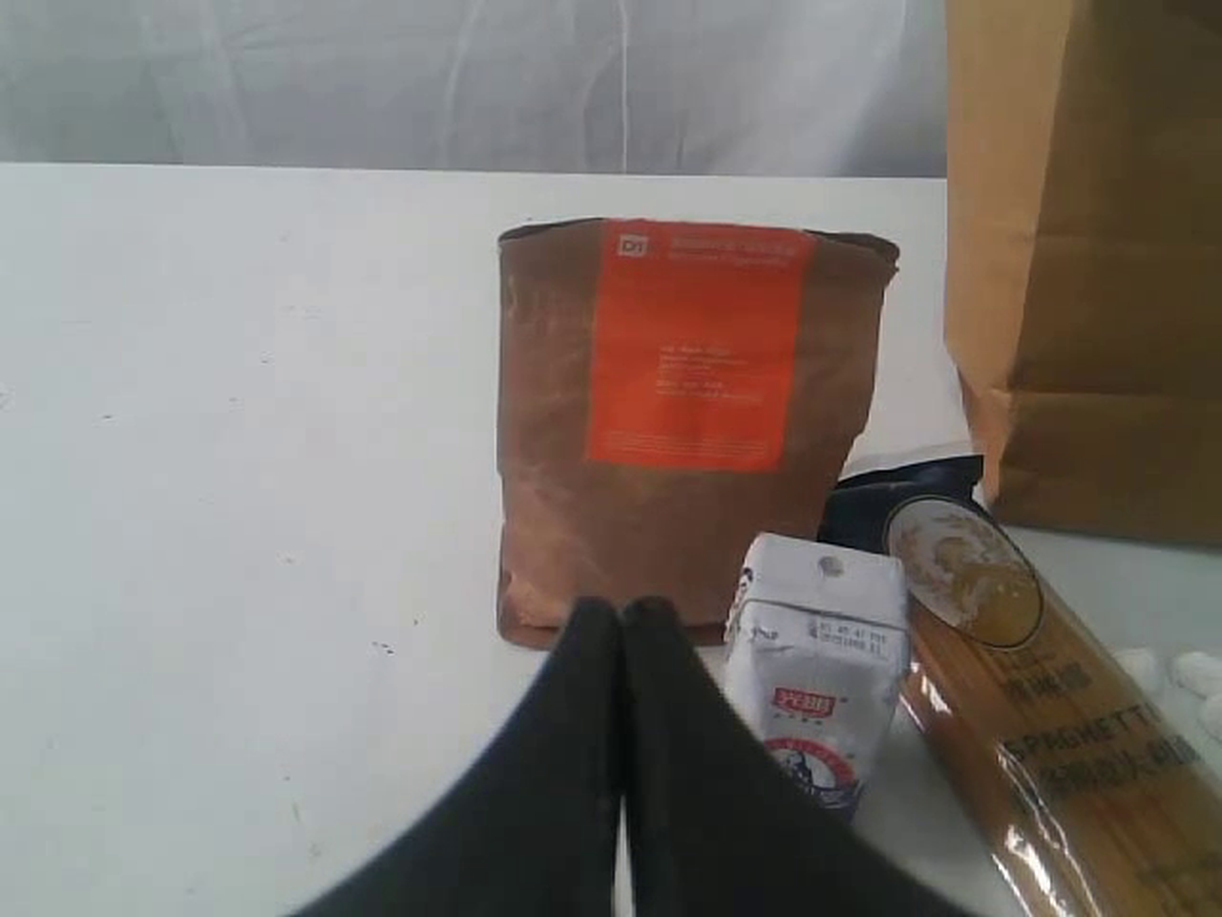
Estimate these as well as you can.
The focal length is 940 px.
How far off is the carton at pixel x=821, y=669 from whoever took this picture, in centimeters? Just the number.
25.2

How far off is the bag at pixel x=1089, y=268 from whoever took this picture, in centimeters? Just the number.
35.6

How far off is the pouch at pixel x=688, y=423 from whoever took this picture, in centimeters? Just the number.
30.8

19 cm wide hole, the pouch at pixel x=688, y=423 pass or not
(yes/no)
yes

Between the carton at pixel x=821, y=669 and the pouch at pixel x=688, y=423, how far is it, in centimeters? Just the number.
9.2

